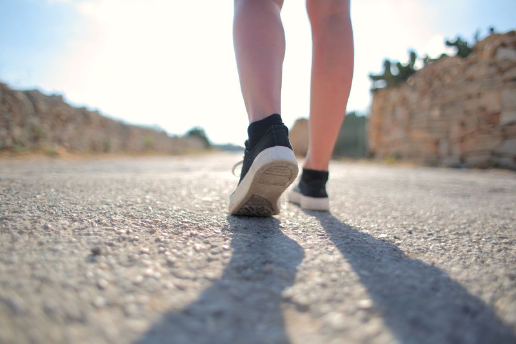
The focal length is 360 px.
[request] Distance of the black sneaker at (265,173) from the lens (inches)?
[reply] about 24.5 in
[request] how far apart the black sneaker at (265,173) and the white midsole at (255,168)
Measure in inches.
[reply] about 0.8 in
[request] Depth estimate for the white midsole at (255,168), please. Measure in inches.
[reply] about 24.6 in
[request] Find the distance between the spot at pixel (244,59) and the camera. Measure in inches.
[reply] about 26.7 in
